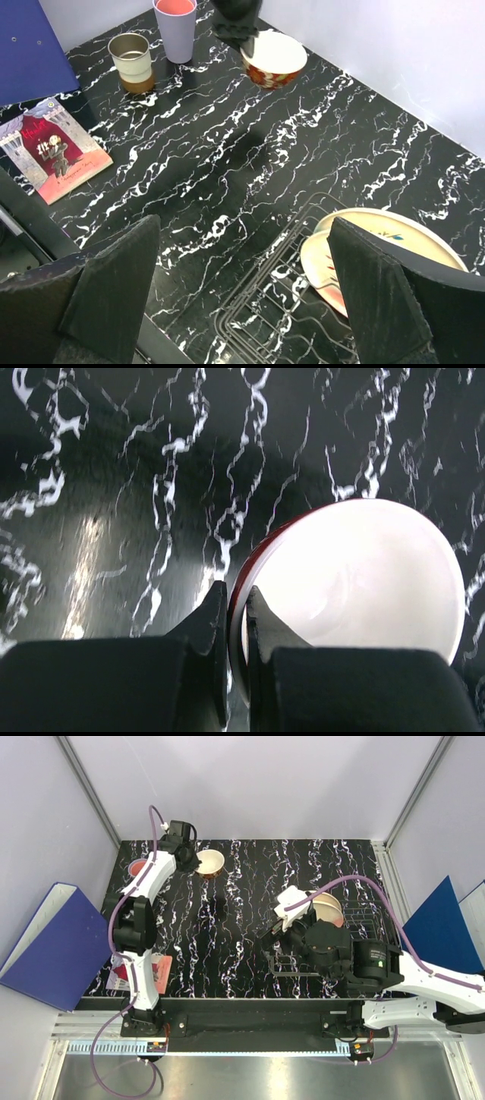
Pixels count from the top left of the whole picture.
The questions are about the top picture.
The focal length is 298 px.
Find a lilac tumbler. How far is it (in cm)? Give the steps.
Location: (175, 26)
Opposite edges: (160, 31), (194, 31)
Size in pixels = 194 - 160 = 34 px
True size ≈ 7.1 cm
Distance from the camera = focal length · true size / size in pixels = 298 · 7.1 / 34 = 62.2 cm
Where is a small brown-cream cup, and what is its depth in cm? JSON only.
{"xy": [131, 60], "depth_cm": 56.3}
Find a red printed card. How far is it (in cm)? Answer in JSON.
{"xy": [52, 147], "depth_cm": 54.4}
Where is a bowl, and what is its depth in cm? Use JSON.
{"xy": [274, 57], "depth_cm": 55.7}
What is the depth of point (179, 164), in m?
0.569
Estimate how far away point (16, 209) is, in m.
0.494
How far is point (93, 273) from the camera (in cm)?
8.6
